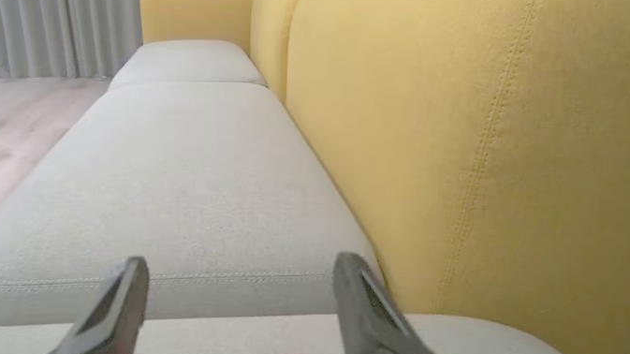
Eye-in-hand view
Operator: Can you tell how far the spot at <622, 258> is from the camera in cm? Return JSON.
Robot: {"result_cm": 54.1}
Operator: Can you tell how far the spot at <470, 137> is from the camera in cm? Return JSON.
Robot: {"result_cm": 49.8}
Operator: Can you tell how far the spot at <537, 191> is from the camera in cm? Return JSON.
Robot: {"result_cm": 49.2}
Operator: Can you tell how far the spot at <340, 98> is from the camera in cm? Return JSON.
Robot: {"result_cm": 89.4}
